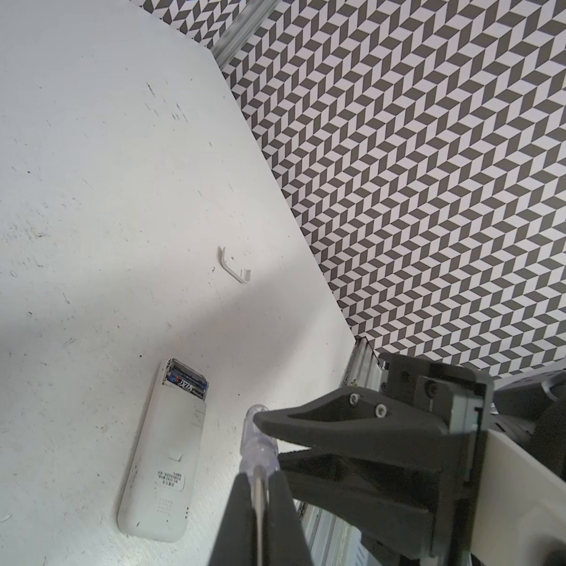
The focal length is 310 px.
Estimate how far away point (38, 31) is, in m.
0.338
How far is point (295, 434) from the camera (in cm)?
14.0
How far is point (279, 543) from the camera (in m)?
0.061
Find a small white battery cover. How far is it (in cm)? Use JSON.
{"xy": [232, 271], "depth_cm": 44.7}
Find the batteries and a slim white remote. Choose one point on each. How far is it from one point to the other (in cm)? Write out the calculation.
Batteries: pixel (187, 383), depth: about 30.2 cm
Slim white remote: pixel (163, 470), depth: about 25.0 cm
Offset across the image: about 5.3 cm
Depth offset = 30.2 - 25.0 = 5.2 cm
Distance = sqrt(offset across the image^2 + depth offset^2) = sqrt(5.3^2 + 5.2^2) = 7.4 cm
